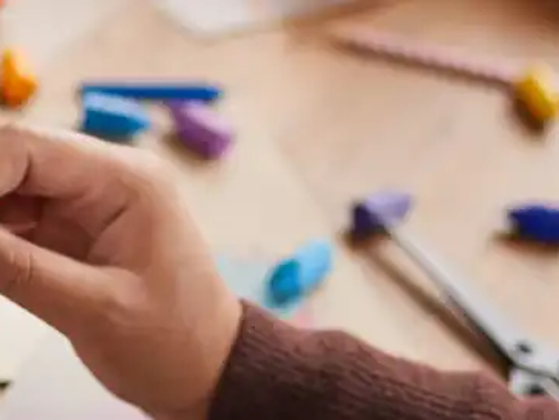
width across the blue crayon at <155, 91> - 0.8 centimeters.
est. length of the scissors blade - 9.2 centimeters.
